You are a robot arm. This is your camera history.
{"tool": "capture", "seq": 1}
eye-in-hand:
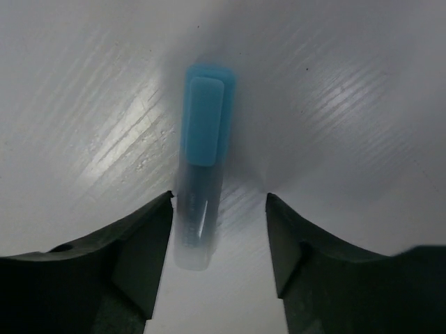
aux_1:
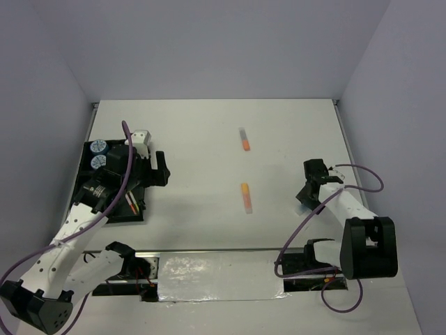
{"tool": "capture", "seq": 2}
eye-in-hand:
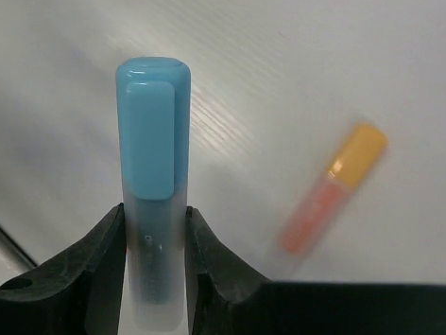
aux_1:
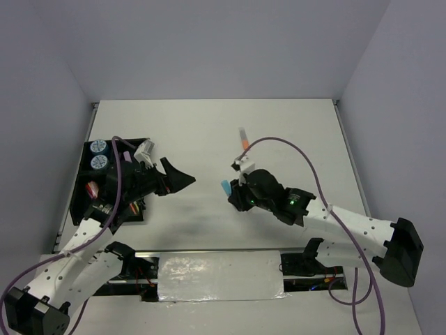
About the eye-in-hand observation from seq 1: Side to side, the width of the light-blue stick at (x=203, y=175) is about 22 mm.
